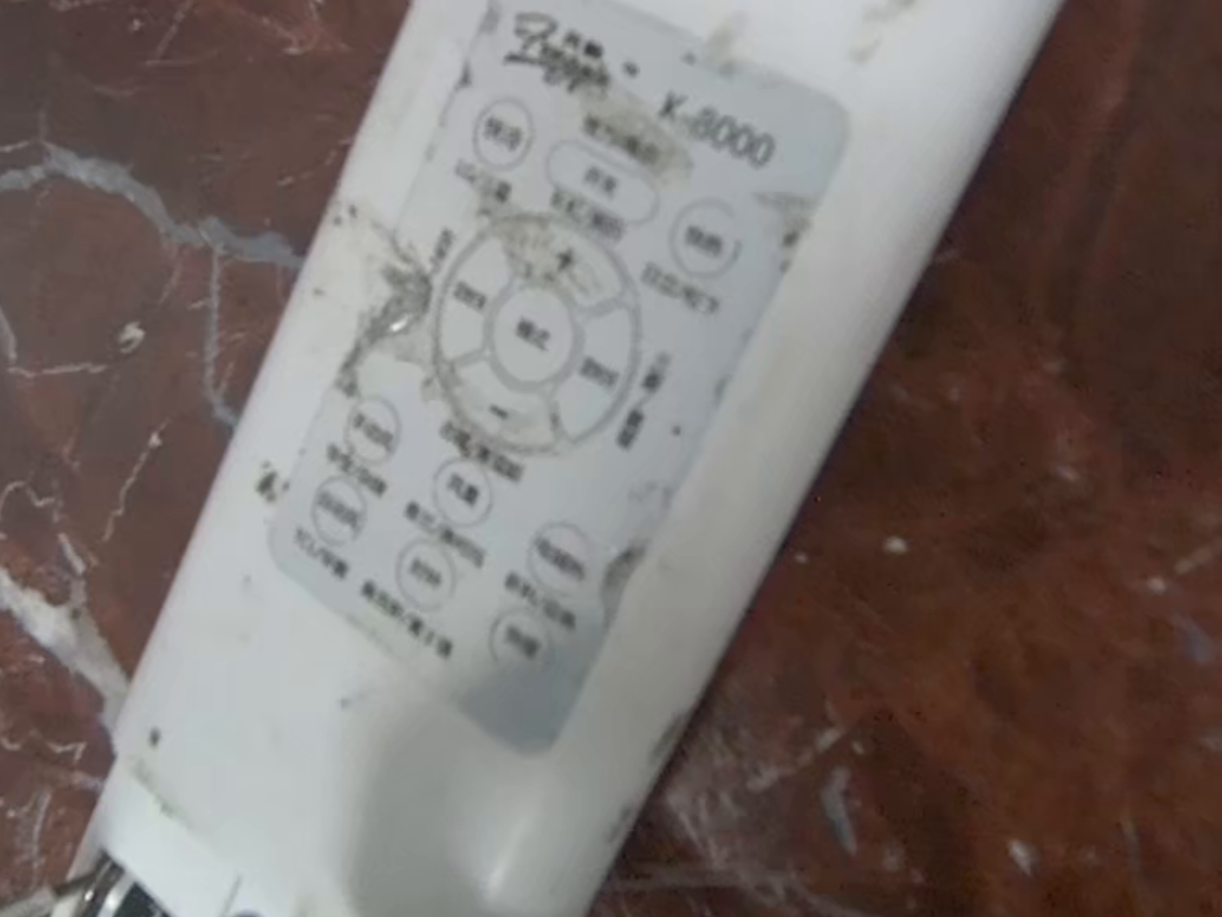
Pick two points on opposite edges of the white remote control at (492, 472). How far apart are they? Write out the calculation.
Actual size ≈ 5.2 cm
Edge pixels: (268, 355), (745, 604)
Apparent size = √((745 - 268)² + (604 - 355)²) = 538 px
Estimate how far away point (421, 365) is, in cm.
10.5
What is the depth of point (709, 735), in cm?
11.2
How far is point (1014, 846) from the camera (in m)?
0.10
